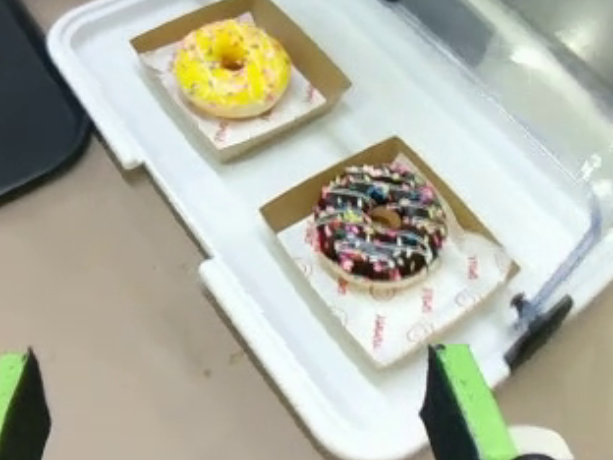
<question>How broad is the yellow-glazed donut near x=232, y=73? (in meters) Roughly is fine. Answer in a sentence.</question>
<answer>The yellow-glazed donut near x=232, y=73 is roughly 0.09 meters across.</answer>
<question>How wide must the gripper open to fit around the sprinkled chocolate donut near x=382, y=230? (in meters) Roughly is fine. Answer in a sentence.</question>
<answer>To grasp the sprinkled chocolate donut near x=382, y=230, the gripper must open about 0.09 meters.</answer>
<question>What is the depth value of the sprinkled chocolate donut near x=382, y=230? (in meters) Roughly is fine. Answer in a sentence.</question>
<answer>The sprinkled chocolate donut near x=382, y=230 appears at a camera distance of 0.47 meters.</answer>
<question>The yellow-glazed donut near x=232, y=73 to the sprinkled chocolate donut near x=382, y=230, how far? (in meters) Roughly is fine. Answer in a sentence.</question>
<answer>A string stretched from the yellow-glazed donut near x=232, y=73 to the sprinkled chocolate donut near x=382, y=230 would measure 0.18 meters.</answer>
